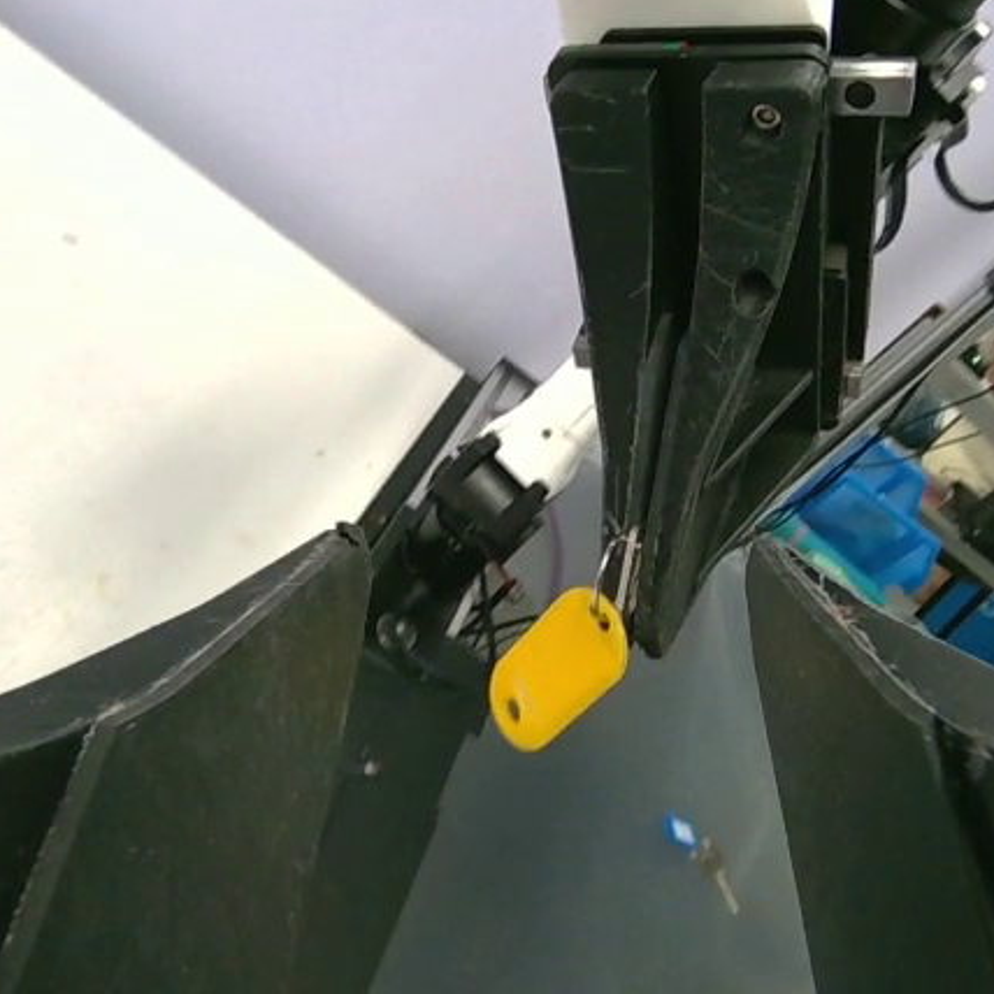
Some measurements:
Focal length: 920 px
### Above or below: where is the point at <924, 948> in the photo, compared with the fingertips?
Below.

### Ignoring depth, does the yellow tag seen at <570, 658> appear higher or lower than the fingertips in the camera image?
Lower.

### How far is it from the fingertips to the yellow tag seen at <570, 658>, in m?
0.048 m.

